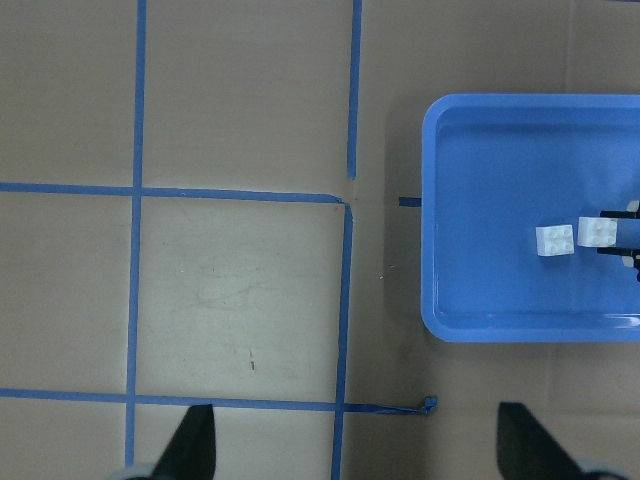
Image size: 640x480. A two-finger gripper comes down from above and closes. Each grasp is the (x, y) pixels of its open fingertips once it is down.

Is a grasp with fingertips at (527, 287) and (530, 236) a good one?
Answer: No

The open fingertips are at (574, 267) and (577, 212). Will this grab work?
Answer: No

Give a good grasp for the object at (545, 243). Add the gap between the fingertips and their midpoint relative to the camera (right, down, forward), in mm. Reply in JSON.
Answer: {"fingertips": [[548, 274], [552, 204]], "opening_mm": 79, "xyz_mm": [256, -2, 521]}

